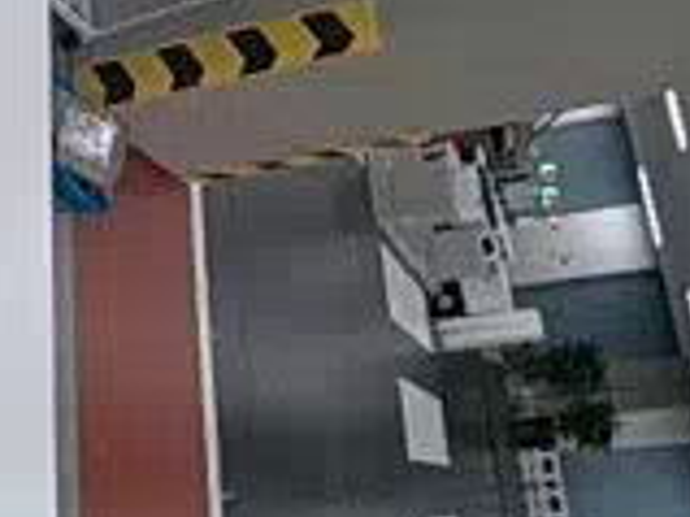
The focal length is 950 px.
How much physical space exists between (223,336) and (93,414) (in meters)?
1.065

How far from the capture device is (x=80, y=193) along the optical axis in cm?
217.0

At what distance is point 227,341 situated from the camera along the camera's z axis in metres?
3.361

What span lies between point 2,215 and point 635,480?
14.091 m

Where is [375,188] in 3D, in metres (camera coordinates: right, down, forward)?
(0.184, -0.501, 6.867)

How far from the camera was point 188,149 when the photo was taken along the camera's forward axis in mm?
2738

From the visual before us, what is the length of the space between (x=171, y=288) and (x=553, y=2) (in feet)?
4.614

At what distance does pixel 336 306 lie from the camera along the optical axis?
509.0 centimetres

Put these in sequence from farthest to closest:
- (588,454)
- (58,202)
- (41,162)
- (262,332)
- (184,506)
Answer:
1. (588,454)
2. (262,332)
3. (184,506)
4. (58,202)
5. (41,162)

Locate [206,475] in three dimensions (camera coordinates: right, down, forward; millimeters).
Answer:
(-443, 673, 2989)

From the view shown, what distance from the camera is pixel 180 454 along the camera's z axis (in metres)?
2.808

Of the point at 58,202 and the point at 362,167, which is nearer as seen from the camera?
the point at 58,202

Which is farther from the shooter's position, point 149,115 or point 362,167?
point 362,167

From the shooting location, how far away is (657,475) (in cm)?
1367.4

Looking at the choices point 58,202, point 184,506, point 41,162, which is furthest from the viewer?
point 184,506

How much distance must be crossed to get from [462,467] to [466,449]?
1.989ft

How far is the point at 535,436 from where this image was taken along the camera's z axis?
45.991ft

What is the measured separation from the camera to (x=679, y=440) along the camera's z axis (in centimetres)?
1367.9

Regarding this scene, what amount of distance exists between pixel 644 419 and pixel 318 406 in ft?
33.715

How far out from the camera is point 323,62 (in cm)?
231.7

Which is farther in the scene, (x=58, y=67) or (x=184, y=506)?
(x=184, y=506)

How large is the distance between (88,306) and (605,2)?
1413 mm

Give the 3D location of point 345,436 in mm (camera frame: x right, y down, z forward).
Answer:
(-30, 862, 4826)
